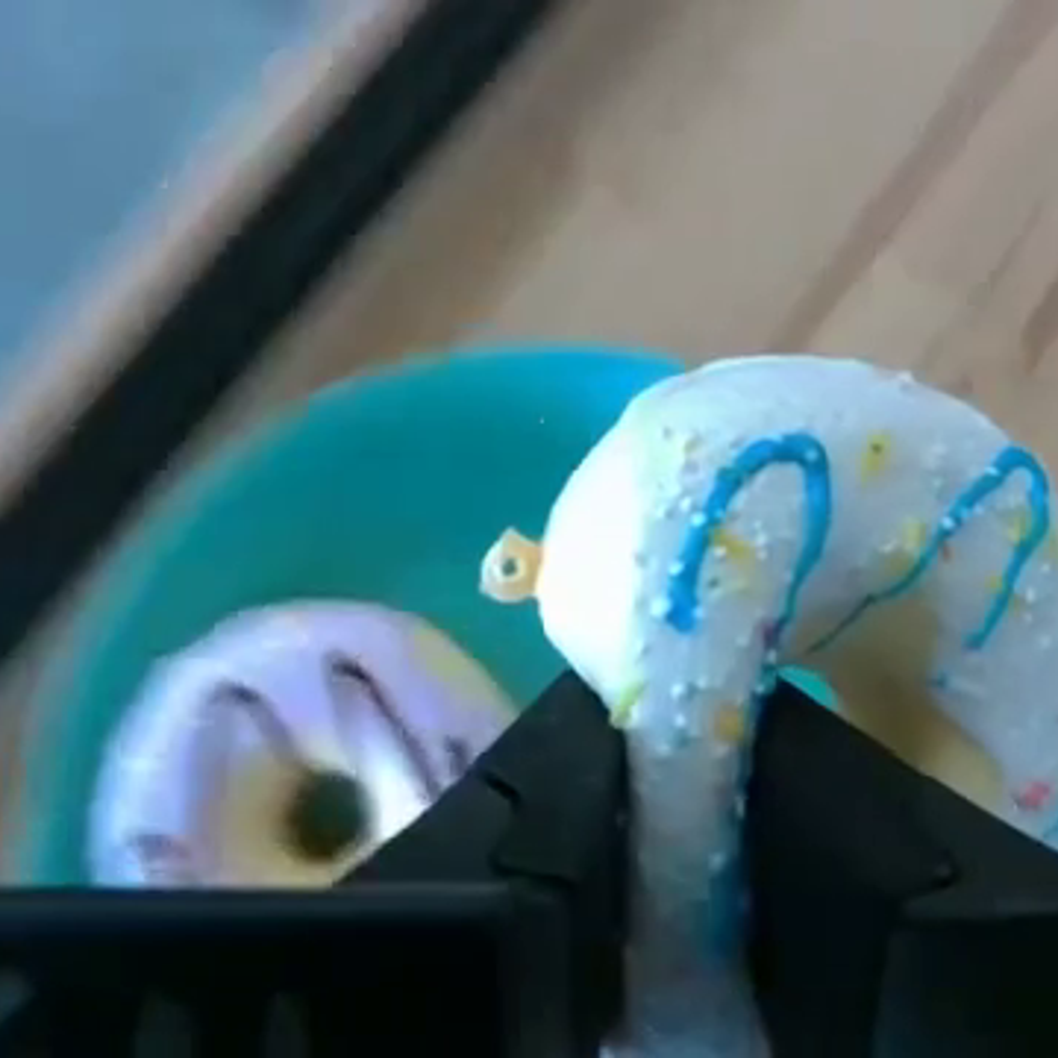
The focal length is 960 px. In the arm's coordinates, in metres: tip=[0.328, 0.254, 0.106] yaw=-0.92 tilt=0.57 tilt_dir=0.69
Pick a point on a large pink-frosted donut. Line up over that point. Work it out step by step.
Large pink-frosted donut: at (283, 739)
Going straight down, the gripper lands at: (685, 703)
Error right in the image ≈ -0.067 m
Error up in the image ≈ -0.003 m
Image right, in the arm's axes = (cos(yaw), sin(yaw)) = (cos(-0.92), sin(-0.92)) = (0.606, -0.796)
Image up, in the arm's axes = (-sin(yaw), cos(yaw)) = (0.796, 0.606)
Move = error right × image right + error up × image up = -0.067 × (0.606, -0.796) + (-0.003) × (0.796, 0.606) = (-0.043, 0.052) m
New position = tip + move = (0.328, 0.254) + (-0.043, 0.052) = (0.285, 0.306) m
Distance to move = √((-0.043)² + 0.052²) = 0.067 m
Lined up to begin with (within 0.02 m)? 0.067 ≥ 0.02, so no
